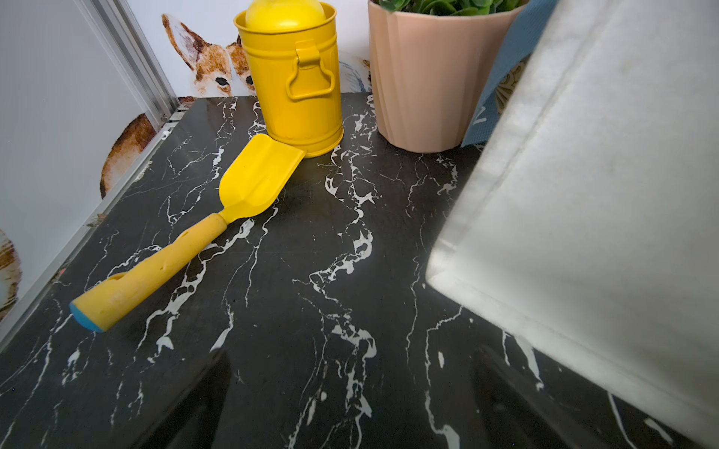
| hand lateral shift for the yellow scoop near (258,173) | left 88mm |
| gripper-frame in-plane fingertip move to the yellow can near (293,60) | left 48mm and up 104mm |
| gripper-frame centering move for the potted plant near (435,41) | right 61mm and up 114mm |
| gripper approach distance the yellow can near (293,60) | 179mm |
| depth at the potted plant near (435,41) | 182mm |
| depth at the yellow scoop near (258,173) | 238mm |
